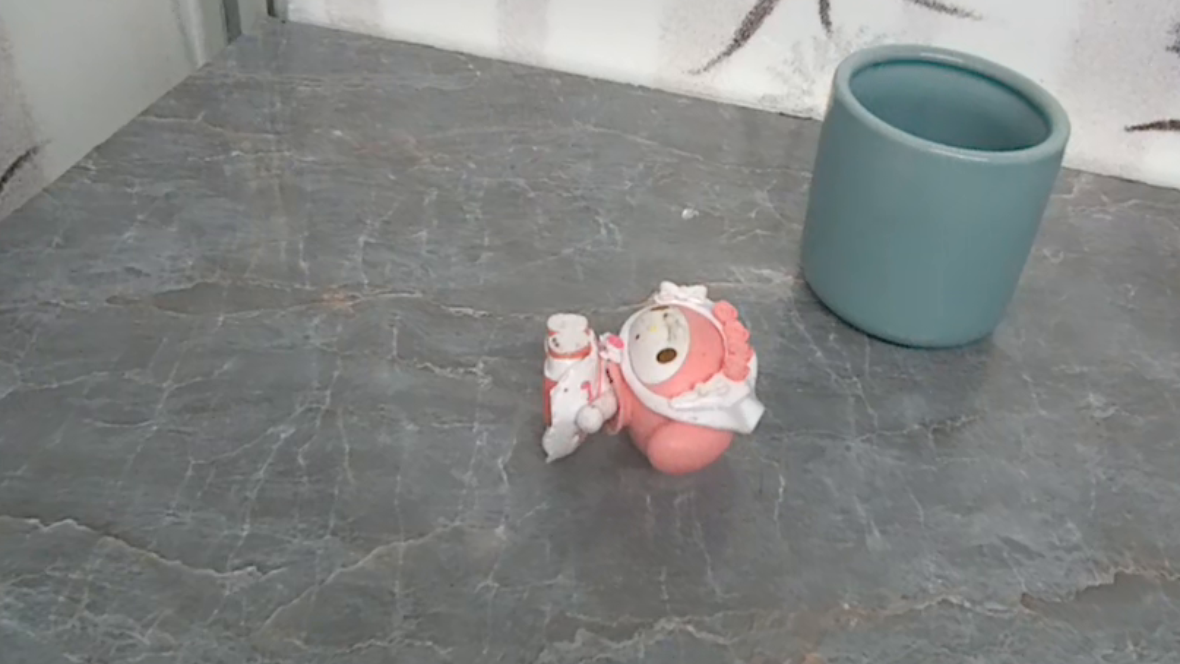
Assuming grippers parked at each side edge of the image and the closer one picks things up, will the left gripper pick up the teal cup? No.
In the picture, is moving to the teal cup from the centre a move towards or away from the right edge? Towards.
